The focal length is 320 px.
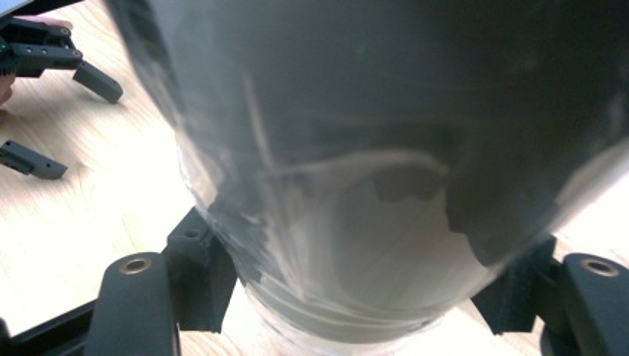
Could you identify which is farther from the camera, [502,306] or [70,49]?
[70,49]

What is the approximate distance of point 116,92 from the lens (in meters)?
0.305

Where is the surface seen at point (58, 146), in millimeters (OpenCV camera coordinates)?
(-226, -28, 284)

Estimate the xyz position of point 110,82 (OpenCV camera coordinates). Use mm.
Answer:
(-191, -90, 301)

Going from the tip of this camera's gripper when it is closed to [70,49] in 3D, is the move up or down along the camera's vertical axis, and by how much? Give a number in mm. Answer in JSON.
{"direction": "up", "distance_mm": 121}

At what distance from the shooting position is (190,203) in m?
0.252

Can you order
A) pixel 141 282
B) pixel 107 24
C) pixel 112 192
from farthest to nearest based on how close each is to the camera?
pixel 107 24, pixel 112 192, pixel 141 282

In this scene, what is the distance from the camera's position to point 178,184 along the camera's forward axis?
263mm

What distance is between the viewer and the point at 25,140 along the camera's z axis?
0.939 feet

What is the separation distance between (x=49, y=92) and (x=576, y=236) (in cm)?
49.4

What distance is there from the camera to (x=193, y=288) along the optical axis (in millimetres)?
74

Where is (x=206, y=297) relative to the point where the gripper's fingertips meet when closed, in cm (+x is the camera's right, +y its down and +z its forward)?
(-3.4, 2.1, -3.8)

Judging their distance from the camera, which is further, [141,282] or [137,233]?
[137,233]

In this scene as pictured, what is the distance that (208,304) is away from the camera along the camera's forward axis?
0.075 metres

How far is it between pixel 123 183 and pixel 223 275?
22.4cm

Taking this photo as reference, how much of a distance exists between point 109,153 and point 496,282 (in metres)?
0.306

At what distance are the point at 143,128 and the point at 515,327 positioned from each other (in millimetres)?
316

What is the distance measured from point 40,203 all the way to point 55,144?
0.065m

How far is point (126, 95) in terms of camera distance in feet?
1.072

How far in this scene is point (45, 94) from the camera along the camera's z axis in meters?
0.323

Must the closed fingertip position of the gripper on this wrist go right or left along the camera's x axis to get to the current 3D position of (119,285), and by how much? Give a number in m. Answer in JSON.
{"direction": "left", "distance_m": 0.045}

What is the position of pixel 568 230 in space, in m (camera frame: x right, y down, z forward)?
(0.198, 0.041, 0.249)

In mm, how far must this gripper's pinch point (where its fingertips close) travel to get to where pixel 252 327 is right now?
132

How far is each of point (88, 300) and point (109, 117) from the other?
17.7cm

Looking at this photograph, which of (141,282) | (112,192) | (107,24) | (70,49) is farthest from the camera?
(107,24)

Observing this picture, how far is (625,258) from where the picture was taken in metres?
0.237

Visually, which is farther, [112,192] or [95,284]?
[112,192]
